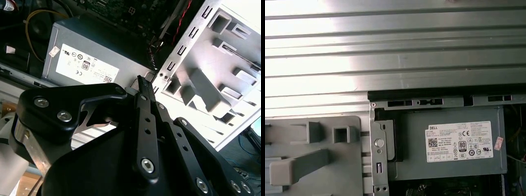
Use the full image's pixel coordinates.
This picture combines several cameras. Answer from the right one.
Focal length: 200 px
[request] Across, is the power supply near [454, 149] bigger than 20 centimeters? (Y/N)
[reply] N
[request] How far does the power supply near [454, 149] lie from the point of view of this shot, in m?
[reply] 0.225 meters.
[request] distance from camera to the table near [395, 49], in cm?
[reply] Looks like 38.6 centimeters.
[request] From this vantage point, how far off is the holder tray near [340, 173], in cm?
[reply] 37.2 centimeters or so.
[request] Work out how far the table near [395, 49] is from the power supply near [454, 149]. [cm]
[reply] About 24.9 centimeters.
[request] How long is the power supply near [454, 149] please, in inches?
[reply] 5.3 inches or so.
